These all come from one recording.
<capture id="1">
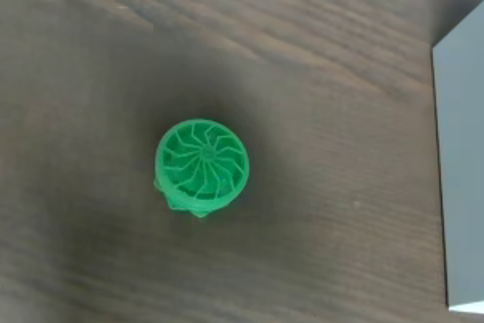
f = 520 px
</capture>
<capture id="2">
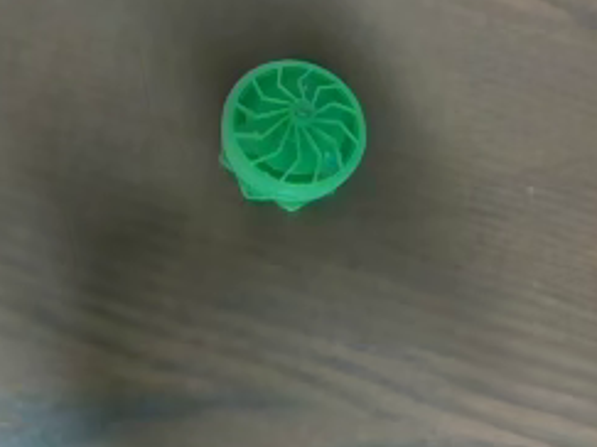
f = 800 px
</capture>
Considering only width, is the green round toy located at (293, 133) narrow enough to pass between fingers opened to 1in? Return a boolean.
false
